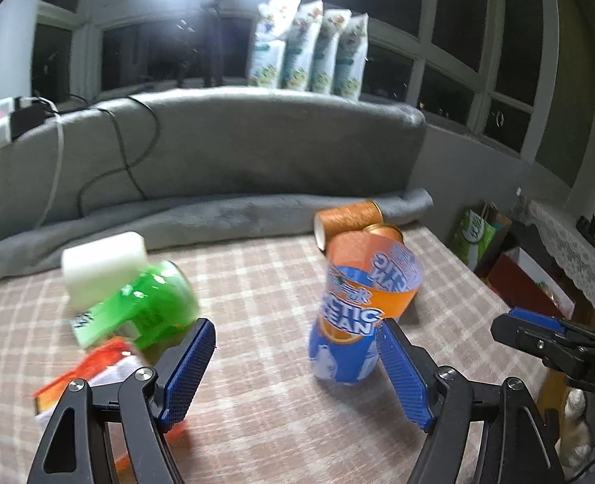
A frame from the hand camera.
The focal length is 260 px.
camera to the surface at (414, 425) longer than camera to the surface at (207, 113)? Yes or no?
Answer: no
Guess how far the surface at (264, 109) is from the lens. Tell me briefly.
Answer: Close to 0.317m.
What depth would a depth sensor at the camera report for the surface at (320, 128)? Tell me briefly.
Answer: It's 0.362m away.
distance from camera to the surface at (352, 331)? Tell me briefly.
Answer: About 0.160m from the camera.
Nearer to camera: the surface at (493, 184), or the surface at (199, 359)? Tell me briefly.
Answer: The surface at (199, 359) sits closer.
